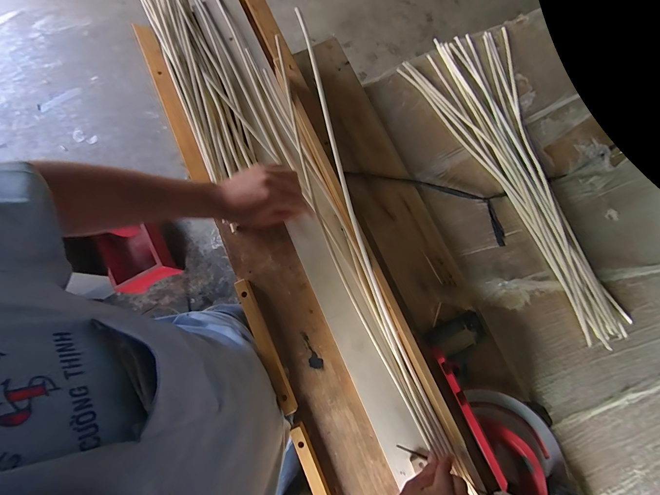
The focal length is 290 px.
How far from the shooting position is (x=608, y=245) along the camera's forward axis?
0.62 m

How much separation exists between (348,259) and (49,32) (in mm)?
2444

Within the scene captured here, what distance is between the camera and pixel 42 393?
17.1 cm

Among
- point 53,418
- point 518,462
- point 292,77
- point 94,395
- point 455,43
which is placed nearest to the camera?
point 53,418

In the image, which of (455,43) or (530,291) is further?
(455,43)

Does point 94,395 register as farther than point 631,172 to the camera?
No

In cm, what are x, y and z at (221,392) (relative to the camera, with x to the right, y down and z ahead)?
(-11.5, 15.4, 30.3)

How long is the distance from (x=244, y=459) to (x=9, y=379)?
220 mm

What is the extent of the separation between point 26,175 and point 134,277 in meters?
1.08

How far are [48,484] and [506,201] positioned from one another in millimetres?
761

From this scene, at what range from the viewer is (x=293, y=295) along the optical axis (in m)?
0.50

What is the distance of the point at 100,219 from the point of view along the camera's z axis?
1.173 ft

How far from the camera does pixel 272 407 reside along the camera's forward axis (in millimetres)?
406

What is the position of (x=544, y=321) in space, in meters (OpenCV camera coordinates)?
(0.448, 0.154, 0.599)

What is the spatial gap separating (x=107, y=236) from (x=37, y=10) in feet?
5.36

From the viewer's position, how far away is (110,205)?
356 millimetres

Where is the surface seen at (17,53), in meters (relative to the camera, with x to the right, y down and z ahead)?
(-1.821, -1.133, 1.676)

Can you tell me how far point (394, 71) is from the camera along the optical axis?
2.308ft

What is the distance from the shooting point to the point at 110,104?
5.228 feet

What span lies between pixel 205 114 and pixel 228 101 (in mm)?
47

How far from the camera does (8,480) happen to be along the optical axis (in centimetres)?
13.7

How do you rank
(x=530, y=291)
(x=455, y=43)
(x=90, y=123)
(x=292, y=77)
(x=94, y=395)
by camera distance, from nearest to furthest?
(x=94, y=395) → (x=292, y=77) → (x=530, y=291) → (x=455, y=43) → (x=90, y=123)

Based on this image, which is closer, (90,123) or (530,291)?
(530,291)
